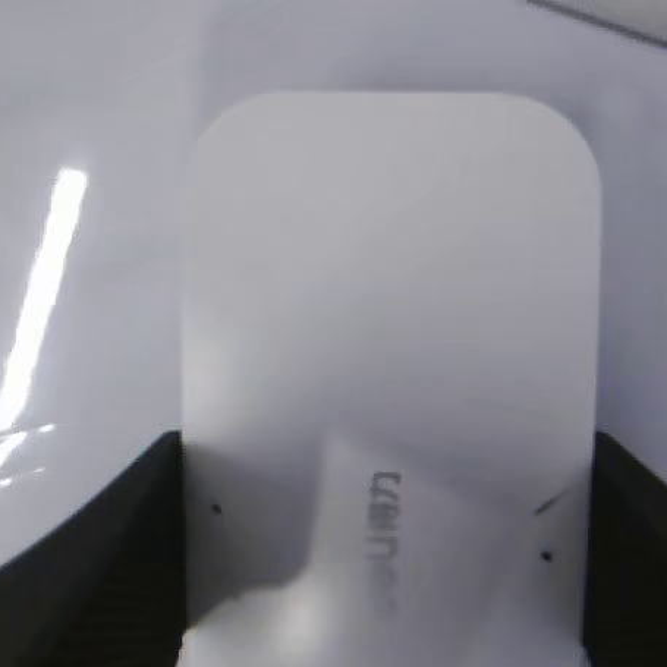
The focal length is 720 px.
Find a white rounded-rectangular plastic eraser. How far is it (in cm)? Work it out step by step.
Pixel: (393, 267)
Endpoints: (184, 397), (595, 400)
Apparent size = sqrt((595 - 184)^2 + (400 - 397)^2) = 411 px
Physical size: about 5.9 cm
Depth = focal length * physical size / apparent size = 720 * 5.9 / 411 = 10.3 cm
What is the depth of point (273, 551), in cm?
10.6
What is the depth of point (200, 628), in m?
0.11
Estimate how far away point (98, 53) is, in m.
0.14
